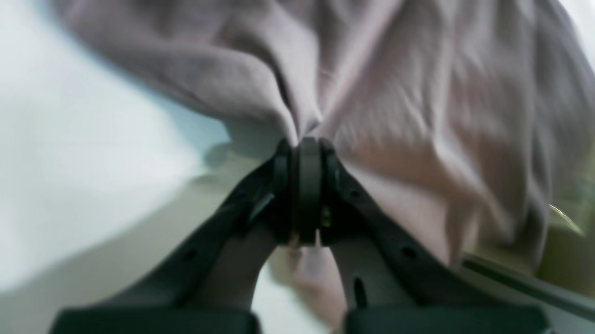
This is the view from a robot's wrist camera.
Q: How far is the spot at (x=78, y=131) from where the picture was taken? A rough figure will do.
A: 97 millimetres
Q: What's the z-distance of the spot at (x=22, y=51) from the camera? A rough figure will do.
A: 90 millimetres
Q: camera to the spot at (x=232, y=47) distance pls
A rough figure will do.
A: 107 millimetres
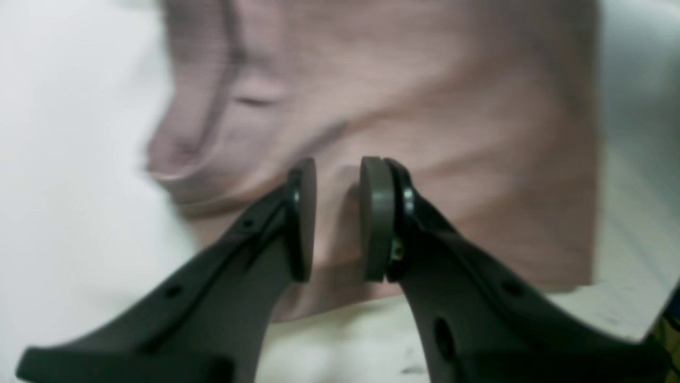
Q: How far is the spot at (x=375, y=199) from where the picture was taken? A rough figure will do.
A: 88 millimetres
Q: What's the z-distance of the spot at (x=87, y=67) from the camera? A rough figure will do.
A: 191 millimetres
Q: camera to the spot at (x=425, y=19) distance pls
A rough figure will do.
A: 153 millimetres
